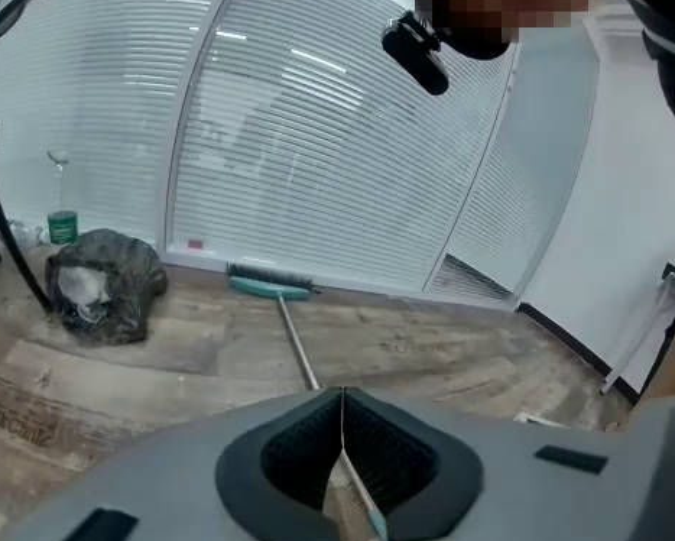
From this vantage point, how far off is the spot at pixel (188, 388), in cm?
31.0 cm
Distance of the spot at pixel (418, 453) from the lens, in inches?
2.1 in
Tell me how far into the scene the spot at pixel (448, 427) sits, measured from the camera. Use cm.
5.9 cm
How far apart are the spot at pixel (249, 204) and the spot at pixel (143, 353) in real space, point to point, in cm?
52.8 cm
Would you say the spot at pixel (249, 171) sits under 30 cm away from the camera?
No
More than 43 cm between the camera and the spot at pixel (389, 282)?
Yes
